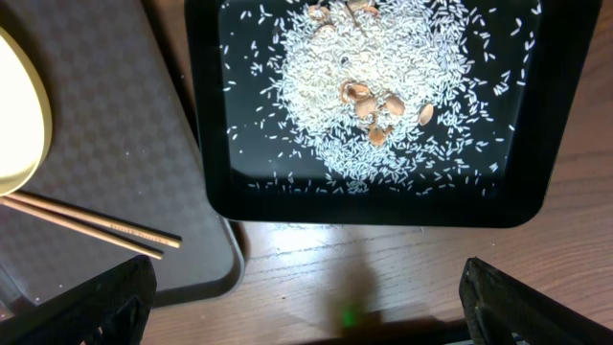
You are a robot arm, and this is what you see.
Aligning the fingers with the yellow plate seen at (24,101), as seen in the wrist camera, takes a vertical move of 1.3 centimeters up.
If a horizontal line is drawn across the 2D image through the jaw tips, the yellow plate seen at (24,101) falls above it.
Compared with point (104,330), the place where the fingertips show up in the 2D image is higher.
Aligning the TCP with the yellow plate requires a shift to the left.
